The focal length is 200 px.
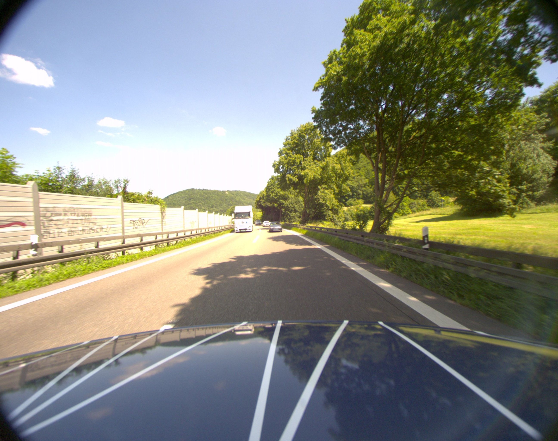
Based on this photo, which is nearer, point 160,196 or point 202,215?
point 160,196

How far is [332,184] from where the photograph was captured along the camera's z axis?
31.0m

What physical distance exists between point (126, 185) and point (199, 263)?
33.7ft

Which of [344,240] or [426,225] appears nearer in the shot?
[344,240]

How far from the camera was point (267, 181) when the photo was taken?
62.1 m

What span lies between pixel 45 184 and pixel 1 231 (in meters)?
4.83

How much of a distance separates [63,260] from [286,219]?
5357 cm

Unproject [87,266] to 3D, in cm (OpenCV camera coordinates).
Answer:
(-707, 161, 721)

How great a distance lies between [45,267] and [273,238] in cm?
1354

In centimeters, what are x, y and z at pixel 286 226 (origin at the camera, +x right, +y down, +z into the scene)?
(120, 76, 3675)

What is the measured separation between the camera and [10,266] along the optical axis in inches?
220

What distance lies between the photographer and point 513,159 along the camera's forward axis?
81.6ft

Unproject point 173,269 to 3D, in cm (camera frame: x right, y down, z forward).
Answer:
(-403, 176, 741)

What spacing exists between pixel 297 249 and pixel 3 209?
36.3 feet

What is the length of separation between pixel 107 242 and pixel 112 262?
2.89 ft

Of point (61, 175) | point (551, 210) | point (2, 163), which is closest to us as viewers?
point (2, 163)

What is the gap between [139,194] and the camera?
601 inches

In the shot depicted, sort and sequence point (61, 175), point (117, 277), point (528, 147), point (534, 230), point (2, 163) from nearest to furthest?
point (117, 277)
point (2, 163)
point (61, 175)
point (534, 230)
point (528, 147)

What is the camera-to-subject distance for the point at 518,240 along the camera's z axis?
1179 cm

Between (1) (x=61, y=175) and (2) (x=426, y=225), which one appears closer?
(1) (x=61, y=175)

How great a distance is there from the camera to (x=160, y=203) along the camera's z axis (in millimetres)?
14871

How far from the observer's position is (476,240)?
44.2 feet

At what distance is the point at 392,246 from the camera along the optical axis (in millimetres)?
6359
